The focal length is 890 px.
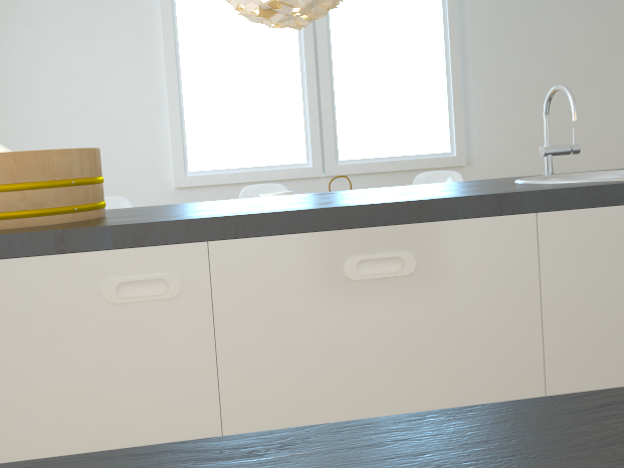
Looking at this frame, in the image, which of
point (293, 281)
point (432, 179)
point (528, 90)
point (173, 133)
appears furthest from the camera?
point (528, 90)

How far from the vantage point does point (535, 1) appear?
19.3 feet

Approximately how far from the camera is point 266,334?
5.04 ft

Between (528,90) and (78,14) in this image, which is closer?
(78,14)

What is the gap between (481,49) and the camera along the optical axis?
5821mm

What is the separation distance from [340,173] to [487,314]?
13.2 feet

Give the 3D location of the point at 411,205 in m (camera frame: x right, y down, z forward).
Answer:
(0.17, -0.05, 1.58)

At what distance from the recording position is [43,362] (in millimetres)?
1454

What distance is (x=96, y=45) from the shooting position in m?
5.26

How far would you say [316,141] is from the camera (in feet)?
18.3

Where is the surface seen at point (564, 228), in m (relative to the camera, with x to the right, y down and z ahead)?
(0.46, -0.01, 1.65)

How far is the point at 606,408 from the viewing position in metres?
0.31

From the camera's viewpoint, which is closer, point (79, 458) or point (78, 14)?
point (79, 458)

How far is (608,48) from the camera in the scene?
237 inches

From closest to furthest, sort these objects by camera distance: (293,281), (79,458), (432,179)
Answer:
(79,458)
(293,281)
(432,179)

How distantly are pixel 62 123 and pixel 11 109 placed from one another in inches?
12.1

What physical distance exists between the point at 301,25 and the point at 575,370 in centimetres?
250

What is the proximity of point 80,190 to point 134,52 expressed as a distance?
3.86 metres

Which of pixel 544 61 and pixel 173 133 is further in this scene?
pixel 544 61

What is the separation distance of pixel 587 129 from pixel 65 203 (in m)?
5.01

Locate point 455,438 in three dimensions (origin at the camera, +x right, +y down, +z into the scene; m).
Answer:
(0.05, 0.07, 0.29)

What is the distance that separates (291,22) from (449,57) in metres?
2.23

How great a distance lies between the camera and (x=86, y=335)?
147 cm
